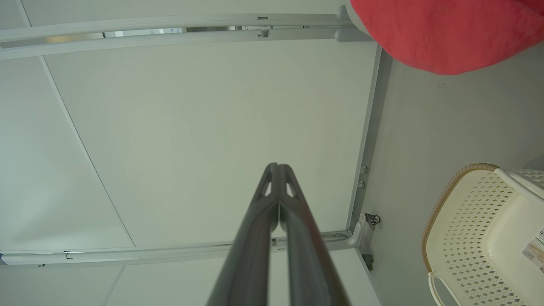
Please tell me the depth of pixel (x=237, y=196) as seen from the camera. (in m) Answer in JSON.
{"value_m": 1.01}
Please tell me the depth of pixel (x=418, y=55) as seen from the camera. (in m) Answer in JSON.
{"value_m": 0.19}
Please tell me the depth of pixel (x=392, y=117) as seen from the camera. (in m) Answer in JSON.
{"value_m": 0.80}
Please tell me the depth of pixel (x=381, y=257) as seen from the camera. (in m) Answer in JSON.
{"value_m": 0.95}
Please tell me the depth of pixel (x=140, y=29) as seen from the camera. (in m) Answer in JSON.
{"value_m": 0.68}
Please tell me the depth of pixel (x=389, y=59) as seen from the camera. (in m) Answer in JSON.
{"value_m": 0.78}
How far away does pixel (x=386, y=264) sit from the point where this was shot? (in m) Answer in JSON.
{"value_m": 0.91}
Measure pixel (x=418, y=55) to pixel (x=237, y=196), straight line. (in m) Answer in JSON.
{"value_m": 0.92}
